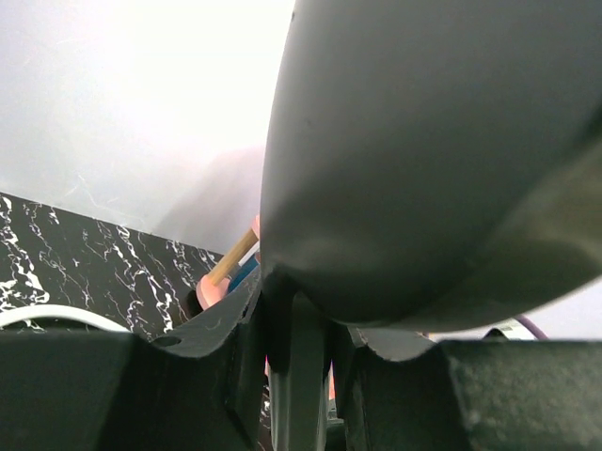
### Depth-wise, the spot at pixel (432, 314) or the spot at pixel (3, 290): which comes first?
the spot at pixel (432, 314)

### Depth-wise, the spot at pixel (398, 270) or the spot at pixel (272, 43): which comes first?
the spot at pixel (398, 270)

### Depth-wise, the spot at pixel (365, 325) or the spot at pixel (196, 50): which comes first?
the spot at pixel (365, 325)

